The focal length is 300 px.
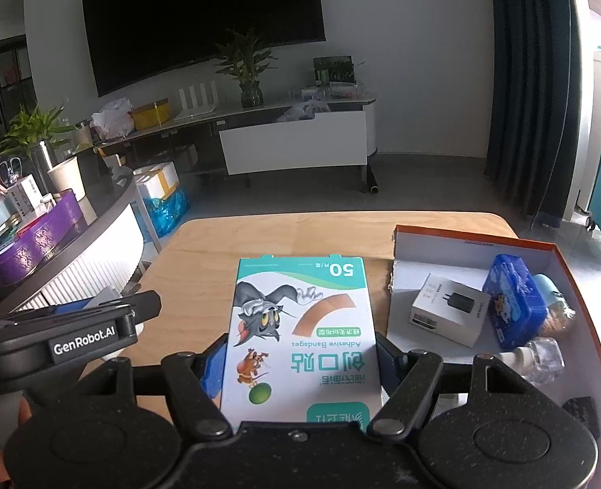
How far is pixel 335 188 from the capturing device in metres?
1.427

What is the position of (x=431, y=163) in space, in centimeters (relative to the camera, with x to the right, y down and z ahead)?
(71.9, -45.8, 153.4)

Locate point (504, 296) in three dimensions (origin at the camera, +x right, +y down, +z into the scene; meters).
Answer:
(0.199, 0.046, 0.245)

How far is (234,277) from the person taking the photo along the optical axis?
0.384 m

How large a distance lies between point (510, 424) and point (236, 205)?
4.654 feet

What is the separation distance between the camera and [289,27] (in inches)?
46.48

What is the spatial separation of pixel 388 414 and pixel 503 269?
0.875ft

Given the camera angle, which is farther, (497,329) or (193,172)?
(193,172)

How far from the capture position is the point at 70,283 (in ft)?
1.575

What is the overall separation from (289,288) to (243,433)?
0.290 ft

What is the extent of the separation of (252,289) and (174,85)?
1679 mm

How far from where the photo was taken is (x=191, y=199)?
1.525 metres

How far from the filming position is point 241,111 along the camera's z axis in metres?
1.229

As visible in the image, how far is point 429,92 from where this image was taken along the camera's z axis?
1.318 m

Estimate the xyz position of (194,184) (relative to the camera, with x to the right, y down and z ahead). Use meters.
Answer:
(-0.561, -0.322, 1.530)

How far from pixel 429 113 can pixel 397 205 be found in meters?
0.600

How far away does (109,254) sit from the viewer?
589mm

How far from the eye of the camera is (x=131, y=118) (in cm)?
133.4

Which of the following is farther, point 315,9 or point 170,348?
point 315,9

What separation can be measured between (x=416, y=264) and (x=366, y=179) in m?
1.049

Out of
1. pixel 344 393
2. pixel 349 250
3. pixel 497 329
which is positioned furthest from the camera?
pixel 349 250

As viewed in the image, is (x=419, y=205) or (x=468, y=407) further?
(x=419, y=205)

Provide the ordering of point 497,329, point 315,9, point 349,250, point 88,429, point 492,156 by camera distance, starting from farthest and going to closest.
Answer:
point 492,156
point 315,9
point 349,250
point 497,329
point 88,429
